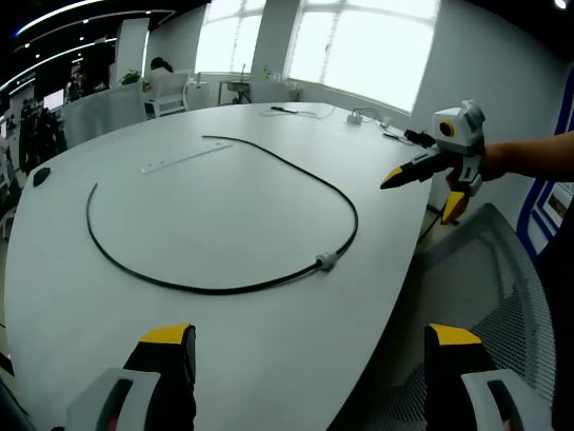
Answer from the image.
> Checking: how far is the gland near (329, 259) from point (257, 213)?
That's roughly 159 mm.
